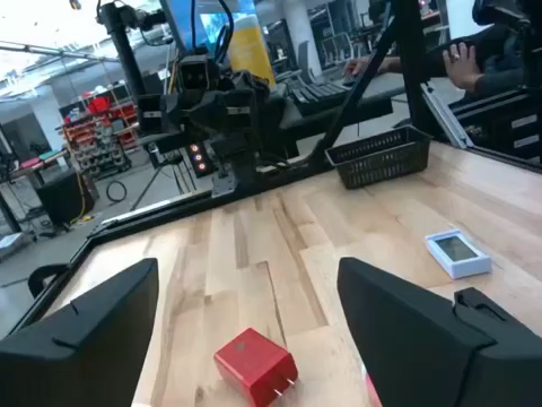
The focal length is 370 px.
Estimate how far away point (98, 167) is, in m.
5.251
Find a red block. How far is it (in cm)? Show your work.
Location: (255, 364)
Edge pixels: (235, 386), (278, 345)
Span in pixels = √((278 - 235)² + (386 - 345)²) = 59 px
Actual span ≈ 4.6 cm
Distance from the camera = focal length × actual span / span in pixels = 370 × 4.6 / 59 = 28.8 cm
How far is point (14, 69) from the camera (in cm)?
452.5
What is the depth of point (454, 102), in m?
0.778
